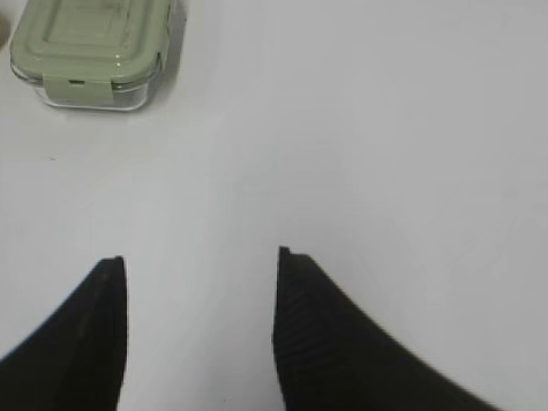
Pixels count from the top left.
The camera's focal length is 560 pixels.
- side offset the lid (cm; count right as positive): -7.1
